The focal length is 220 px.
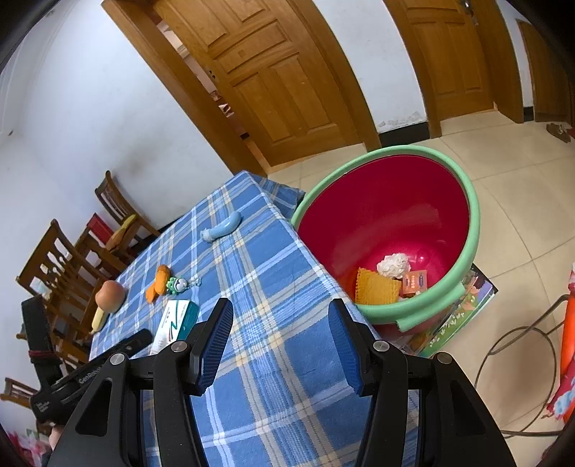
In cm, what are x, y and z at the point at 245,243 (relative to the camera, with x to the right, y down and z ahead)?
(-4.9, -0.3, 29.0)

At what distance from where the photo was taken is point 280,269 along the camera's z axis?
22.9cm

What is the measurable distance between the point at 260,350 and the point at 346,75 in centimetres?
127.0

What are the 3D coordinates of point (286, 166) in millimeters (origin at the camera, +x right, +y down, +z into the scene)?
(35, -631, 1681)

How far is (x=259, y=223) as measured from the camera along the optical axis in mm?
304

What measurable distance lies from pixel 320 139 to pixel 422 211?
1.344 meters

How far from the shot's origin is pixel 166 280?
0.313m

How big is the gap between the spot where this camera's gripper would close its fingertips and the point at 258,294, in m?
0.097

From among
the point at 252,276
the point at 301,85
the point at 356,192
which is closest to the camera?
the point at 252,276

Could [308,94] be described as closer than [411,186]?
No

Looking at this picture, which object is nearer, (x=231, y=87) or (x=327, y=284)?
(x=327, y=284)

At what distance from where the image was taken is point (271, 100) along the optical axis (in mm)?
1315

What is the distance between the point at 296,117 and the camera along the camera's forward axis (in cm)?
137.9

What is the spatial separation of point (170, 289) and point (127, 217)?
1882 mm

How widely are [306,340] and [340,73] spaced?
1.254 m

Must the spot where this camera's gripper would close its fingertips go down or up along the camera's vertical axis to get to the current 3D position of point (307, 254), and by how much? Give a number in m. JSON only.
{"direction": "up", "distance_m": 0.028}

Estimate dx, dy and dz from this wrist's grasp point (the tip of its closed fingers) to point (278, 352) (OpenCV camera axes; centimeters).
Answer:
(-0.4, 5.2, 3.9)

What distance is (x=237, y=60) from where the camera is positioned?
1084mm

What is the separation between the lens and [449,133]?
1.000 m

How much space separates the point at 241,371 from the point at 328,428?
3.64 inches

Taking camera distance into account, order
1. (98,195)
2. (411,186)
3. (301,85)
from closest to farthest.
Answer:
1. (411,186)
2. (301,85)
3. (98,195)

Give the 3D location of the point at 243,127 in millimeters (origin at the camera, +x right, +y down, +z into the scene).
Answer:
(-307, -930, 1554)

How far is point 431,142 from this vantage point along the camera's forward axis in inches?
40.78

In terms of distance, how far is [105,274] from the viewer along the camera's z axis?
179.1 centimetres

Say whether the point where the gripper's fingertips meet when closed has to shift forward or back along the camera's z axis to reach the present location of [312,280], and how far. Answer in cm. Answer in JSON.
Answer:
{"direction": "forward", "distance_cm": 7.2}

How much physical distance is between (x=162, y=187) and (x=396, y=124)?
175.6 centimetres

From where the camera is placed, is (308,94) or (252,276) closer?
(252,276)
